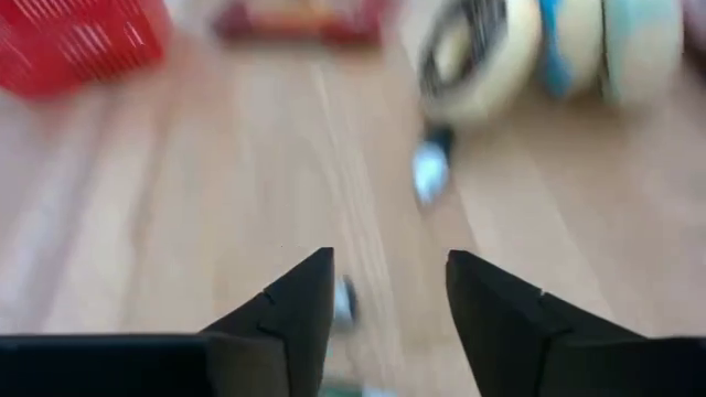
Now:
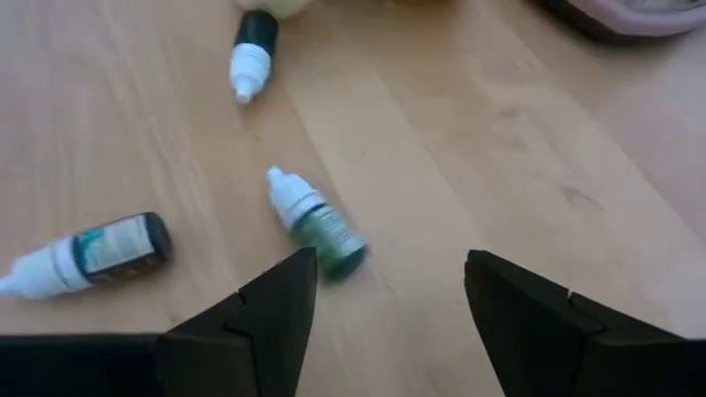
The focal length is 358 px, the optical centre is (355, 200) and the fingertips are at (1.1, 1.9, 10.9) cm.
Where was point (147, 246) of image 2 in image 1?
[348, 313]
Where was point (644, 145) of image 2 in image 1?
out of view
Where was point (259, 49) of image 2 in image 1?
[439, 159]
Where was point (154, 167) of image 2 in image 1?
[351, 245]
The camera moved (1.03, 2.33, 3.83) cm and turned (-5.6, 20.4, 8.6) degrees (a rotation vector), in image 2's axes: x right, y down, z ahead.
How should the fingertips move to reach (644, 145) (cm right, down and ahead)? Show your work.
Match in image 1: out of view, so can't triangulate
Depth by eye ≈ 18.8 cm
Right of the camera ≈ 15.4 cm
Down from the camera ≈ -3.0 cm
Offset = (right, down, depth) - fingertips = (15.4, -3.0, 18.8) - (1.1, 1.9, 10.9) = (14.3, -4.9, 7.9) cm
If I closed now, would that point be between the fingertips? no
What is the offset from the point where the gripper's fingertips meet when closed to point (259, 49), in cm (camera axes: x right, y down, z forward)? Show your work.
Match in image 1: (439, 159)
Lens distortion: small
Corrected for the turn = (439, 159) rotated by (5.6, -20.4, -8.6) degrees = (301, 121)
Parallax in y = 121 - 49 = 72 px
Pixels from centre = 121 - 200 = -79 px
Depth = (focal length · move down - pixels from centre · move ahead) / parallax = (358 · 2.33 - (-79) · 3.83) / 72 = (834.14 - (-302.57)) / 72 = 1136.71 / 72 = 15.8 cm
Right of the camera = (x - centre x) · depth / focal length = (259 - 355) · 15.8 / 358 = -4.2 cm
Down from the camera = (y - centre y) · depth / focal length = (49 - 200) · 15.8 / 358 = -6.7 cm
Offset = (right, down, depth) - fingertips = (-4.2, -6.7, 15.8) - (1.1, 1.9, 10.9) = (-5.3, -8.6, 4.9) cm
If I closed now, would that point be between the fingertips? no
